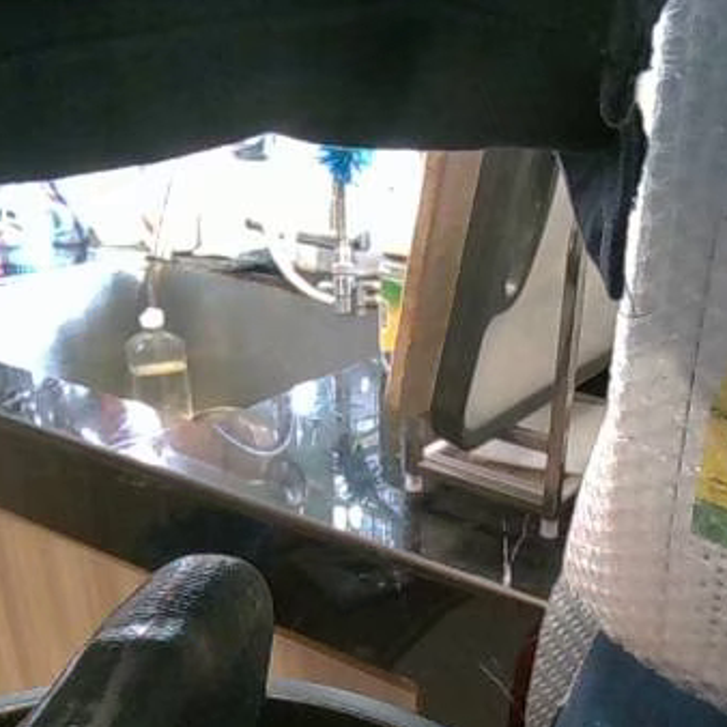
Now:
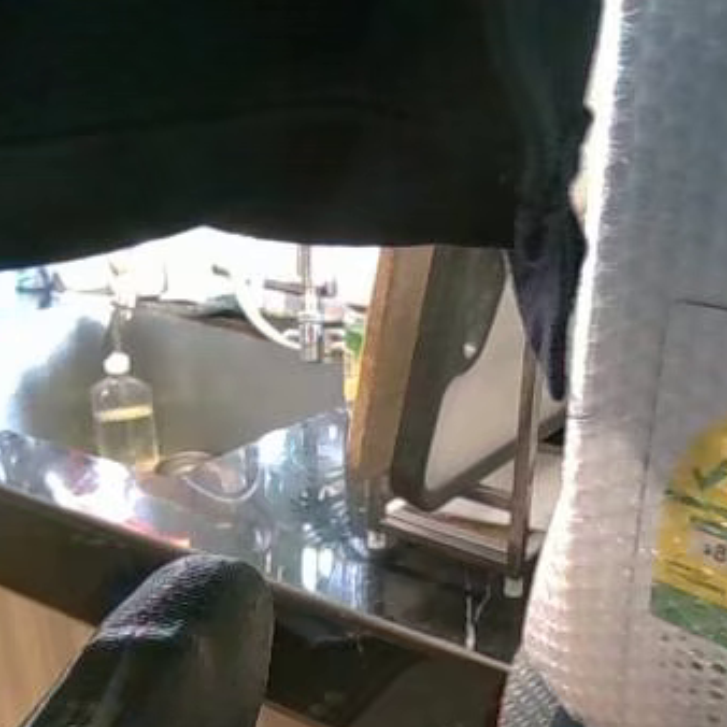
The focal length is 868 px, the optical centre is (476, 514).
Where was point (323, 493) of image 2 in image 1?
[356, 447]
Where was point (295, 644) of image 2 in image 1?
[334, 583]
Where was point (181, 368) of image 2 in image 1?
[215, 323]
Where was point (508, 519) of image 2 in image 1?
[545, 463]
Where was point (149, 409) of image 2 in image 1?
[183, 364]
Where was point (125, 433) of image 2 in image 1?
[160, 387]
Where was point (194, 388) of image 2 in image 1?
[228, 341]
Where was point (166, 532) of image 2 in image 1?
[203, 481]
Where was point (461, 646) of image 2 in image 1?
[498, 583]
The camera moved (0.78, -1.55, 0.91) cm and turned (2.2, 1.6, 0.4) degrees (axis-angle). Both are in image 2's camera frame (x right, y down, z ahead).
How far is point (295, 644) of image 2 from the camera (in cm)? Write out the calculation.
Match in image 1: (334, 583)
Lens distortion: small
Corrected for the turn = (334, 583) rotated by (-2.2, -1.6, -0.4) degrees = (309, 618)
Parallax in y = 618 - 644 = -26 px
Pixels from centre = 618 - 514 = 104 px
Depth = (focal length · move down - pixels from centre · move ahead) / parallax = (868 · (-1.55) - 104 · 0.91) / (-26) = (-1345.4 - 94.64) / (-26) = -1440.04 / (-26) = 55.4 cm
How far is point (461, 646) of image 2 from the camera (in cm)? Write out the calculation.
Match in image 1: (498, 583)
Lens distortion: small
Corrected for the turn = (498, 583) rotated by (-2.2, -1.6, -0.4) degrees = (474, 617)
Parallax in y = 617 - 646 = -29 px
Pixels from centre = 617 - 514 = 103 px
Depth = (focal length · move down - pixels from centre · move ahead) / parallax = (868 · (-1.55) - 103 · 0.91) / (-29) = (-1345.4 - 93.73) / (-29) = -1439.13 / (-29) = 49.6 cm
